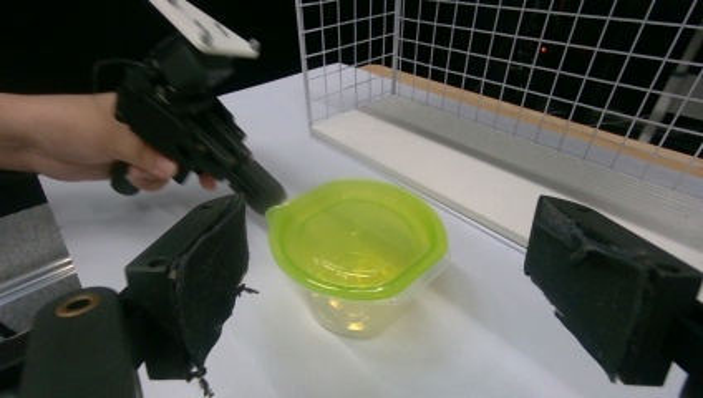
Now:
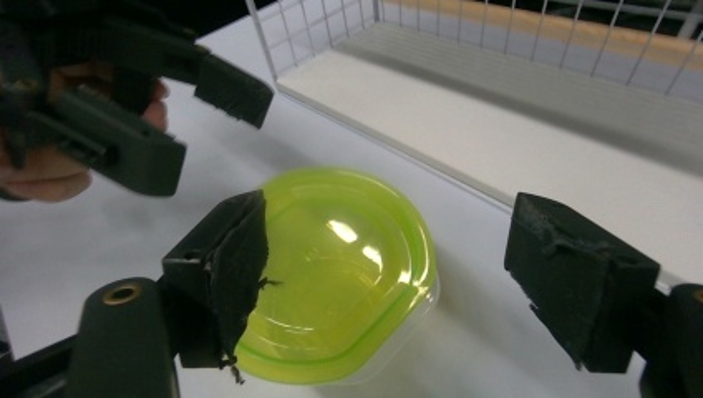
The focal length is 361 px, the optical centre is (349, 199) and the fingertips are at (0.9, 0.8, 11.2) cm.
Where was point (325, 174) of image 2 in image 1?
[366, 184]
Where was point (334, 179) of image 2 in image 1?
[372, 188]
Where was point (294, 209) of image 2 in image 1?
[339, 207]
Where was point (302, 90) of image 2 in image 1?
[333, 135]
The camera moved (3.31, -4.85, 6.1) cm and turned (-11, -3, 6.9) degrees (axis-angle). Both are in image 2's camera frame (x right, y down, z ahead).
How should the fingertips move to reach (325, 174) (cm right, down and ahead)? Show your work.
Same point in image 1: (366, 184)
Lens distortion: small
Corrected for the turn = (366, 184) rotated by (11, 3, -6.9) degrees = (379, 110)
Shift in y = 110 − 174 = -64 px
Pixels from centre = 110 − 199 = -89 px
Depth = (focal length × move down − pixels from centre × move ahead) ÷ shift = (361 × (-4.85) − (-89) × 6.1) ÷ (-64) = (-1750.85 − (-542.9)) ÷ (-64) = -1207.95 ÷ (-64) = 18.9 cm
Right of the camera = (x − centre x) × depth ÷ focal length = (325 − 349) × 18.9 ÷ 361 = -1.3 cm
Down from the camera = (y − centre y) × depth ÷ focal length = (174 − 199) × 18.9 ÷ 361 = -1.3 cm
Offset = (right, down, depth) − fingertips = (-1.3, -1.3, 18.9) − (0.9, 0.8, 11.2) = (-2.2, -2.1, 7.7) cm
Between the fingers? no
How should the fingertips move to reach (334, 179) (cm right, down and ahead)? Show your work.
Same point in image 1: (372, 188)
Lens distortion: small
Corrected for the turn = (372, 188) rotated by (11, 3, -6.9) degrees = (386, 113)
Shift in y = 113 − 179 = -66 px
Pixels from centre = 113 − 199 = -86 px
Depth = (focal length × move down − pixels from centre × move ahead) ÷ shift = (361 × (-4.85) − (-86) × 6.1) ÷ (-66) = (-1750.85 − (-524.6)) ÷ (-66) = -1226.25 ÷ (-66) = 18.6 cm
Right of the camera = (x − centre x) × depth ÷ focal length = (334 − 349) × 18.6 ÷ 361 = -0.8 cm
Down from the camera = (y − centre y) × depth ÷ focal length = (179 − 199) × 18.6 ÷ 361 = -1.0 cm
Offset = (right, down, depth) − fingertips = (-0.8, -1.0, 18.6) − (0.9, 0.8, 11.2) = (-1.7, -1.8, 7.4) cm
Between the fingers? no
